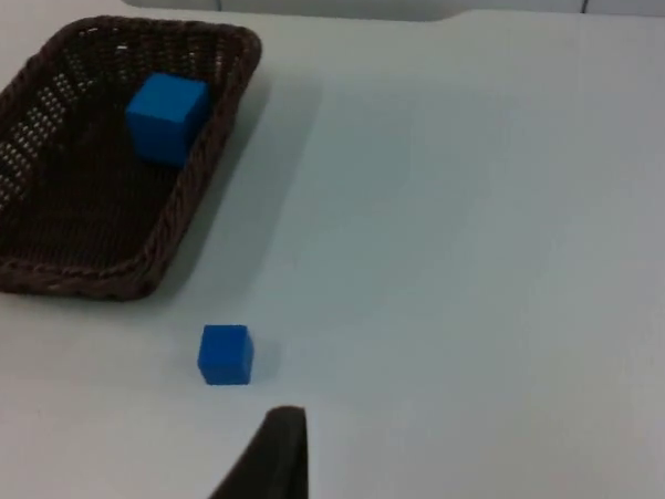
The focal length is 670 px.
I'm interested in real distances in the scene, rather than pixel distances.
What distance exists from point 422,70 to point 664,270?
160mm

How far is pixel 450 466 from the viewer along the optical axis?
8.56 inches

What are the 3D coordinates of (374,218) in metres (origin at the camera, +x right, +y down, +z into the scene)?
(0.018, -0.013, 0.290)

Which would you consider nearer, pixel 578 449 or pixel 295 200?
pixel 578 449

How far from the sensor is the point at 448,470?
0.710 feet

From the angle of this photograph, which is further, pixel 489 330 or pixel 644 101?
pixel 644 101

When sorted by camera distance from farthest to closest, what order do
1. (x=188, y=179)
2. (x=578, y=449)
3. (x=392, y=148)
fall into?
(x=392, y=148) → (x=188, y=179) → (x=578, y=449)

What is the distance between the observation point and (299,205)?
29.7cm

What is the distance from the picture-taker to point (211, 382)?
238 mm

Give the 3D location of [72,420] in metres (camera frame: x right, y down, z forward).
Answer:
(-0.090, 0.060, 0.235)

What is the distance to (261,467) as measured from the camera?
0.09 metres

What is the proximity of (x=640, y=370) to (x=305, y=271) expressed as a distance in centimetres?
12.9

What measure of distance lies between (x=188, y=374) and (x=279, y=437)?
0.15 meters

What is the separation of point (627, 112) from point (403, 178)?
116 millimetres

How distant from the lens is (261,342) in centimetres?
25.2

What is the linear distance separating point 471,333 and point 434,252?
0.134 ft

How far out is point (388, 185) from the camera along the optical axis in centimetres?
30.2

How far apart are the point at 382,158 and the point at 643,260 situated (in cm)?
11.9

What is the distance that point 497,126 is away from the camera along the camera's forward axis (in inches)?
12.76

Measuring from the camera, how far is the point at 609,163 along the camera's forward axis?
0.30 m

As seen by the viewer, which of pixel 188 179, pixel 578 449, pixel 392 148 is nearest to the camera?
pixel 578 449

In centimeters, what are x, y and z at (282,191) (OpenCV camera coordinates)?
(-2.2, -2.6, 30.3)

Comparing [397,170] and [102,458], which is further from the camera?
[397,170]
